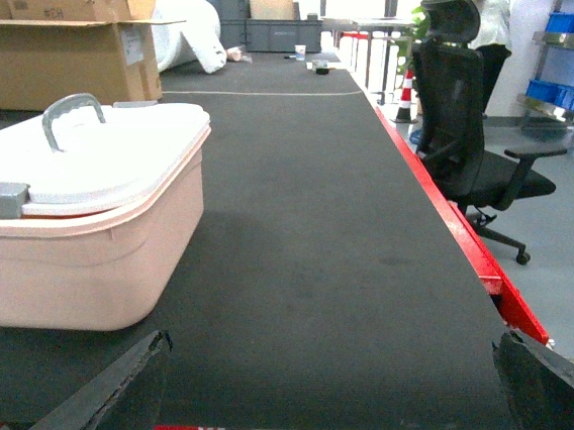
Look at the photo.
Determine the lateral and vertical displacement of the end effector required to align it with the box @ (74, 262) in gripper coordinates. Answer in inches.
left by 7.9 in, down by 4.4 in
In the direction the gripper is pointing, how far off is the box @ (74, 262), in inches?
8.4 in
